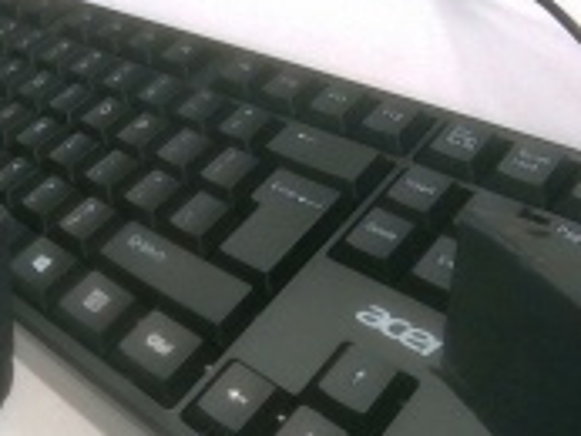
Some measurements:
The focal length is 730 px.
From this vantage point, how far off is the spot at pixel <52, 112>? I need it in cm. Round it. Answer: 25
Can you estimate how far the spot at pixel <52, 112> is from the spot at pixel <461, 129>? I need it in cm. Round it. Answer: 14
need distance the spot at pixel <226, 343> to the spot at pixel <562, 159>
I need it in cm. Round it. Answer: 10
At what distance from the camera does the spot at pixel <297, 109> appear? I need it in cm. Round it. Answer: 24
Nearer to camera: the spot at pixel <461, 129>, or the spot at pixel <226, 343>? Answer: spot at pixel <226, 343>
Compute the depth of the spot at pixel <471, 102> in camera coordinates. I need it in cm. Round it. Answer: 26
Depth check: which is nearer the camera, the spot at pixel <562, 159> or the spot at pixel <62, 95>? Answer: spot at pixel <562, 159>
